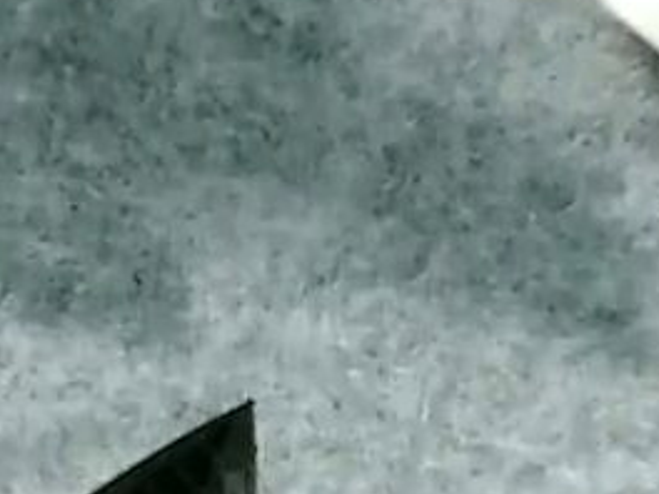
Tell me if the point at (602, 465) is beyond 300 mm from the camera.
Answer:
No
Depth estimate for the point at (645, 328), please. No need to be exact.
Answer:
Somewhere near 132 mm.
Please report the distance between the lens and the point at (468, 66). No need to be exact.
Answer:
About 122 mm.
Is the separation between the point at (580, 397) and the camera under 230 mm?
Answer:
Yes
From this vantage point, how far off is the point at (557, 213)? No need to be exact.
Answer:
The point at (557, 213) sits about 127 mm away.
What's the distance to the point at (433, 313) from the camera position? No need to be exact.
Answer:
The depth is 131 mm.
